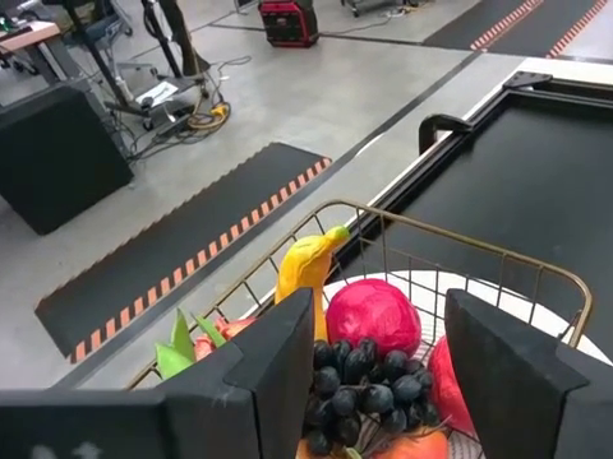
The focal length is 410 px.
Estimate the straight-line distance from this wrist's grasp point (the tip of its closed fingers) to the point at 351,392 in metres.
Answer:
0.176

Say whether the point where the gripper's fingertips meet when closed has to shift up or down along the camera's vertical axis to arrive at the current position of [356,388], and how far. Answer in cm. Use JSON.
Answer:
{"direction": "down", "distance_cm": 8.5}

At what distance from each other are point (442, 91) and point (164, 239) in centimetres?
175.9

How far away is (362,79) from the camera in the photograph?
2.775 meters

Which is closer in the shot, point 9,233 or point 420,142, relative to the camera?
point 420,142

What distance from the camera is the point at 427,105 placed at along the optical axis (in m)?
2.319

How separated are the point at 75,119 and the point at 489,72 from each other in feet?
7.654

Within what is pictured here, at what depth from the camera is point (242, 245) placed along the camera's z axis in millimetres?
1821

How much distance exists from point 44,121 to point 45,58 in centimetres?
66.8

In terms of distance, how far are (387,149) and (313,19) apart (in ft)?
6.085

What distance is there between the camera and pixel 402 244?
478mm

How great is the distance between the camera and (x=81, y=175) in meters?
2.309

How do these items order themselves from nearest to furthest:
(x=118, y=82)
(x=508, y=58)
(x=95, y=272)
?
1. (x=95, y=272)
2. (x=508, y=58)
3. (x=118, y=82)

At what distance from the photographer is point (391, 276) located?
1.453 ft

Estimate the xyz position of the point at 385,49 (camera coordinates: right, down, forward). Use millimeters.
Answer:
(595, -1361, 3076)

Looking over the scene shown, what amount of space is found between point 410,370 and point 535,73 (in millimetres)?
606

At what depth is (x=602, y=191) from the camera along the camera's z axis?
456mm

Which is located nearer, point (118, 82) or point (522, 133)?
point (522, 133)

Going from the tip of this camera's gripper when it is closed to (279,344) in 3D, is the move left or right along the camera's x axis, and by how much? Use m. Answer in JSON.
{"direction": "left", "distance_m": 0.025}

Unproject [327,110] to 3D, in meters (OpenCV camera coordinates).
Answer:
(0.135, -0.738, 2.562)

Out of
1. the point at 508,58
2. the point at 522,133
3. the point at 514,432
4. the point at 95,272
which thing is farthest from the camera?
the point at 508,58

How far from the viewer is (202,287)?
5.558 feet

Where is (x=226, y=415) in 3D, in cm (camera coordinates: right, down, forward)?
(-0.9, 2.2, 4.9)

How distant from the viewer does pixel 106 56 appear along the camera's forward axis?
124.22 inches

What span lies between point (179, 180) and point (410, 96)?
1431mm

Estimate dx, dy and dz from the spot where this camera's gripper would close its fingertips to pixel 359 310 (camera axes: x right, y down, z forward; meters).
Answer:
(0.022, 0.044, 0.214)

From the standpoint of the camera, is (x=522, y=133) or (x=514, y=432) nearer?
(x=514, y=432)
